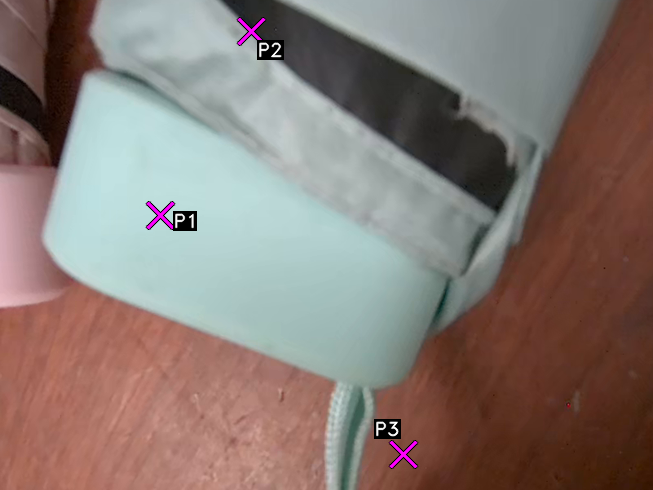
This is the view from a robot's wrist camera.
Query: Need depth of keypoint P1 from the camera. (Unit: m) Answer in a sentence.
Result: Keypoint P1 has a depth from the camera of 0.064 metres.
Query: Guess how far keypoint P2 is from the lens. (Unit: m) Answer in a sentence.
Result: Keypoint P2 has a depth from the camera of 0.059 metres.
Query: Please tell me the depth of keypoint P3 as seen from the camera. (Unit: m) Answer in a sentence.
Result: The camera depth at keypoint P3 is 0.104 metres.
